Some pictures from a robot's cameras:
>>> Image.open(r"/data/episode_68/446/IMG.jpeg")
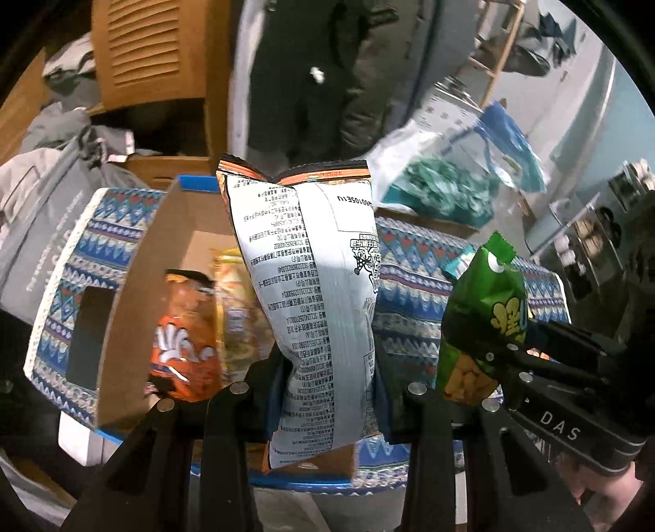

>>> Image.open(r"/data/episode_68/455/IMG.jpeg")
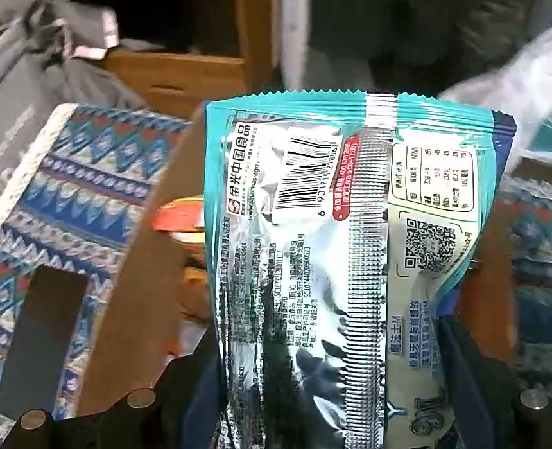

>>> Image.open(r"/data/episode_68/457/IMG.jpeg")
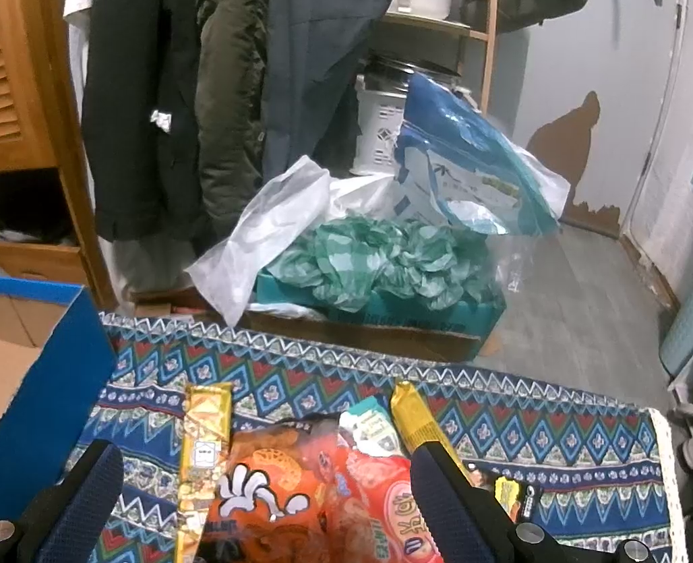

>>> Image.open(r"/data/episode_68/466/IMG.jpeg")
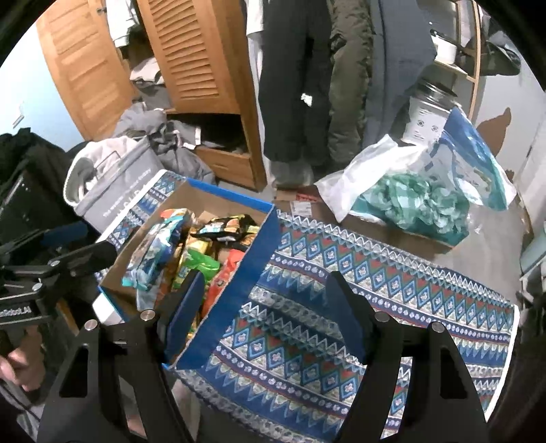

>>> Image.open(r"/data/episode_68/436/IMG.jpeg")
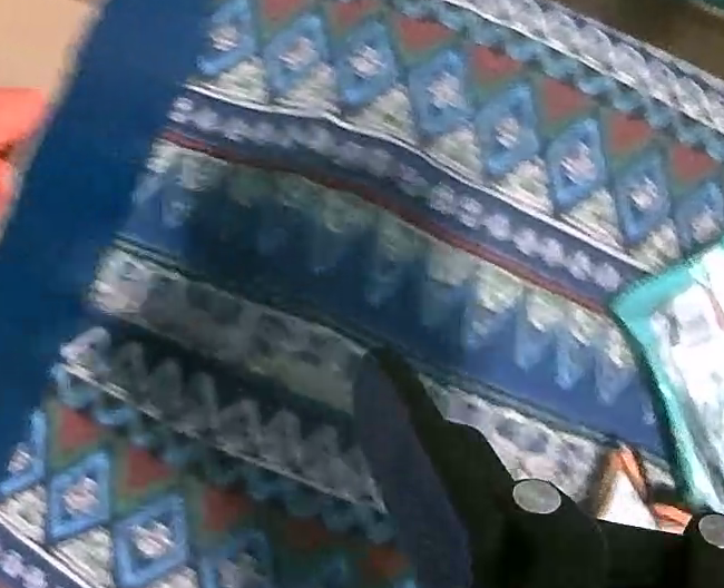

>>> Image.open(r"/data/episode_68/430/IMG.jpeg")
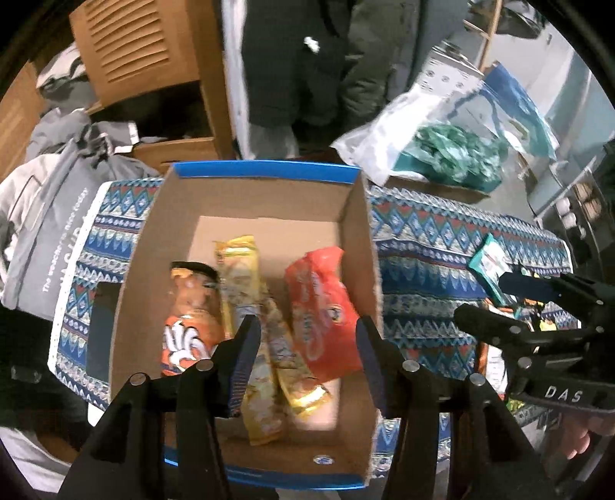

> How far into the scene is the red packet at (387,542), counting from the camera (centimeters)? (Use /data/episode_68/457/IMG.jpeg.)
Depth: 25.2 cm.
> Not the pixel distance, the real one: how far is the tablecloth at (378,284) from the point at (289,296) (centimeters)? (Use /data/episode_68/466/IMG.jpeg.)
Straight line: 17.1 cm.
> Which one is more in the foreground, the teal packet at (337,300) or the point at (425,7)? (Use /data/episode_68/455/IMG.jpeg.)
The teal packet at (337,300), I think.
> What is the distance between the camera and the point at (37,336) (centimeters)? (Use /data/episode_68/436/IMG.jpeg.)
I'd estimate 22.4 cm.
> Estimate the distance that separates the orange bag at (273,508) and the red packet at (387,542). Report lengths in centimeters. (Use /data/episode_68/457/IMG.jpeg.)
Estimated: 8.7 cm.
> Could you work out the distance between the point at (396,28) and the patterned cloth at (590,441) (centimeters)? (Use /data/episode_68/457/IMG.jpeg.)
It comes to 89.9 cm.
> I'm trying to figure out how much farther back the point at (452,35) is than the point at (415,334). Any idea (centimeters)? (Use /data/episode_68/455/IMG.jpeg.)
36.3 cm behind.
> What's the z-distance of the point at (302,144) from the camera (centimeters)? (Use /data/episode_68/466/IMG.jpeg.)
Roughly 58.9 cm from the viewpoint.
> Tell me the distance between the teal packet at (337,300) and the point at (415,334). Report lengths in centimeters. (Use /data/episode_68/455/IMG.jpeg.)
approx 2.2 cm
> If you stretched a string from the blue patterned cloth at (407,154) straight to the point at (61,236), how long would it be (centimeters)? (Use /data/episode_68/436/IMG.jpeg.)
14.0 cm
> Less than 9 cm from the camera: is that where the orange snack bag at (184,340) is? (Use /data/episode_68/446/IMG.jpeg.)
Nope
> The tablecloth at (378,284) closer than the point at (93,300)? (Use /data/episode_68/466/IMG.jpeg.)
Yep
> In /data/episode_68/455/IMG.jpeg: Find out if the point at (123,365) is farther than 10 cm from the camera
Yep
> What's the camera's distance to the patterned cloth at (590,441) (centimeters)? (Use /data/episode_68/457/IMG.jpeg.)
Estimated at 37.7 cm.
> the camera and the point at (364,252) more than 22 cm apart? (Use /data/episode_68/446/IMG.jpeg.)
Nope
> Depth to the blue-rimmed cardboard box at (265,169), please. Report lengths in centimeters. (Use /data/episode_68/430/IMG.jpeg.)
Looks like 24.6 cm.
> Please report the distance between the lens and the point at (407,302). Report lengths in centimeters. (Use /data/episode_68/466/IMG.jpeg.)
Roughly 30.8 cm.
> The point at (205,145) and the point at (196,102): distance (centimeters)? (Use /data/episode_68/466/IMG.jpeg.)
Best guess: 29.0 cm.
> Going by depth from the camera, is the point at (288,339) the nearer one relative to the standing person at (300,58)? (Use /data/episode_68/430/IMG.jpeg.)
Yep
